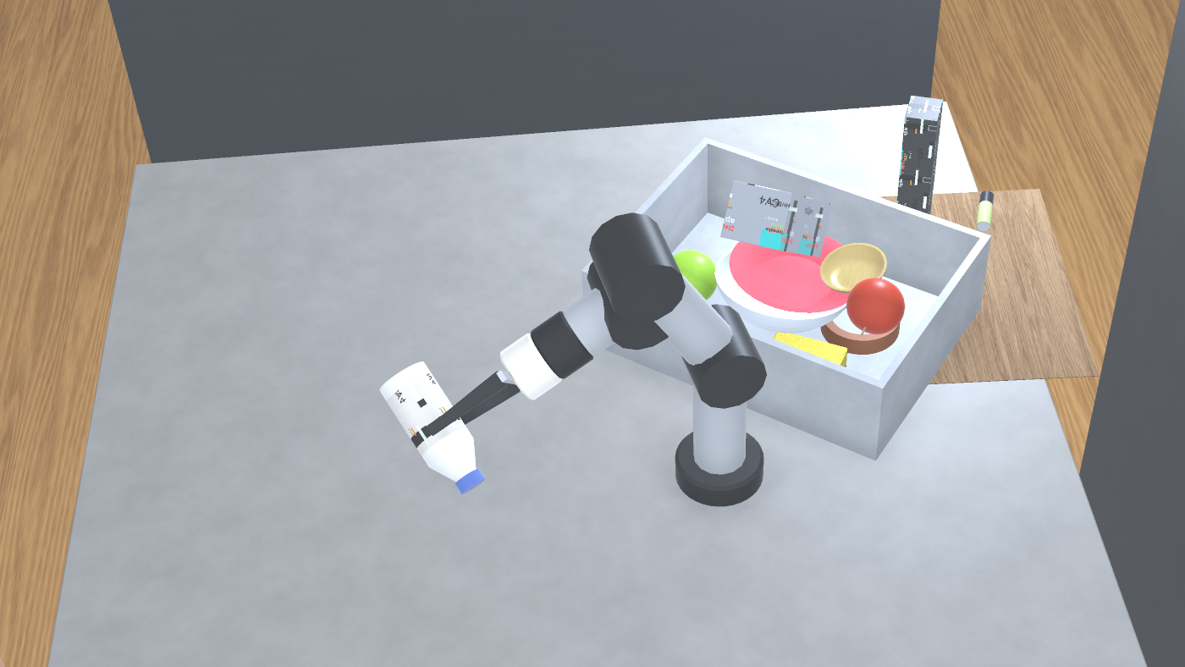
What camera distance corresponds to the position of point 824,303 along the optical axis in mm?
2210

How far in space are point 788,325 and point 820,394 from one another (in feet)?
0.366

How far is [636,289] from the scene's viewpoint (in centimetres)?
181.9

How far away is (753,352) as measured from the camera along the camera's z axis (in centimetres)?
194.3

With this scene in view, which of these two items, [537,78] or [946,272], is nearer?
[946,272]

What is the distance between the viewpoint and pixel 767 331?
227.9 cm

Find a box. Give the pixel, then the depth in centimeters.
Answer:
(919, 153), 232.3 centimeters

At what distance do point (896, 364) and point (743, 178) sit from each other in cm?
41.7

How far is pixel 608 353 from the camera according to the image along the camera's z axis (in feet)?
7.442

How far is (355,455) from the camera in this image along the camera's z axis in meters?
2.161

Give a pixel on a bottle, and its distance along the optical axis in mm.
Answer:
(421,410), 1913 mm

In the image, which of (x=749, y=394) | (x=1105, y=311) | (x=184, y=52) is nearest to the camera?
(x=749, y=394)

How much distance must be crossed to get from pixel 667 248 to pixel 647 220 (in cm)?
3.9

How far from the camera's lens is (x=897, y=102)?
276.4 centimetres

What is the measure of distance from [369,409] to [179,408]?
0.769ft

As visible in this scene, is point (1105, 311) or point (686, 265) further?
point (1105, 311)

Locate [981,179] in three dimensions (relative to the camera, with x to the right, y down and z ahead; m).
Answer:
(0.827, -0.327, 3.872)

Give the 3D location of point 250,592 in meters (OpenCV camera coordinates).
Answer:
(-0.379, 0.287, 2.020)

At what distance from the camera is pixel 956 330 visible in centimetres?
223.2
